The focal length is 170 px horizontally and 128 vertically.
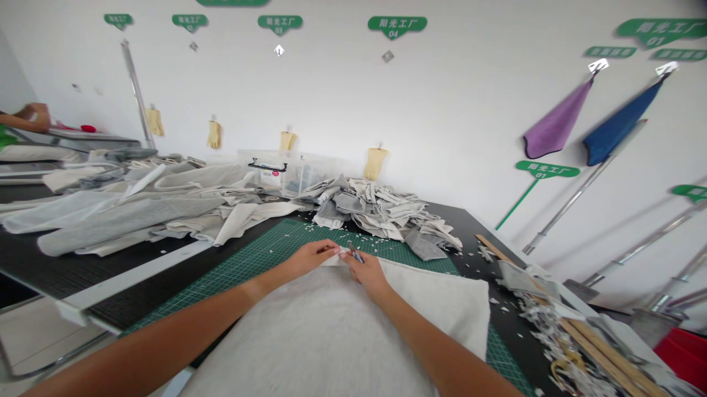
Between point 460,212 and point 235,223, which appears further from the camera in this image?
point 460,212

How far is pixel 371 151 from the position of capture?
127.1cm

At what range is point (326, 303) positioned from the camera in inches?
13.28

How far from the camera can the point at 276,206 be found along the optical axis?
70.6 centimetres

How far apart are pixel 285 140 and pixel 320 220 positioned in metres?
1.09

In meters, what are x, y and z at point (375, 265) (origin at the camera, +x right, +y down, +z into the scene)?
(0.060, 0.206, 0.386)

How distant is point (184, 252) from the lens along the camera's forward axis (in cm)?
42.3

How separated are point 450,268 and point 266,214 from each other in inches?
26.69

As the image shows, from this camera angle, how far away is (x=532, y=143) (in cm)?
100.0

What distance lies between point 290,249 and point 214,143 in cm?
192.1

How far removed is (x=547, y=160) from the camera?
103.6 centimetres

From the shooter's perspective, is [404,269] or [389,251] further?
[389,251]

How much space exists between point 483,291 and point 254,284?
1.802 feet

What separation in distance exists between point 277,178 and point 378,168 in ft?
2.41

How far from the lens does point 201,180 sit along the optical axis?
0.67 meters

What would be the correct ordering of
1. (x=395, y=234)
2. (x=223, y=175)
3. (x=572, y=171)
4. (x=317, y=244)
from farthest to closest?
1. (x=572, y=171)
2. (x=223, y=175)
3. (x=395, y=234)
4. (x=317, y=244)

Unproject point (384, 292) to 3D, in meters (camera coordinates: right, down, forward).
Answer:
(0.066, 0.238, 0.320)

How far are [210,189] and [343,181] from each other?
506 millimetres

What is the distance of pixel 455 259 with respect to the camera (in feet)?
1.89

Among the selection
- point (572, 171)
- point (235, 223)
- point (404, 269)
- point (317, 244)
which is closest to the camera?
point (317, 244)

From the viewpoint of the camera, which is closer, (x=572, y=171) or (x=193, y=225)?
(x=193, y=225)

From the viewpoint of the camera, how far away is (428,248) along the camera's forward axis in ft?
1.89

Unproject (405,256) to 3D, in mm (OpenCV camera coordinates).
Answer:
(177, 251, 541)
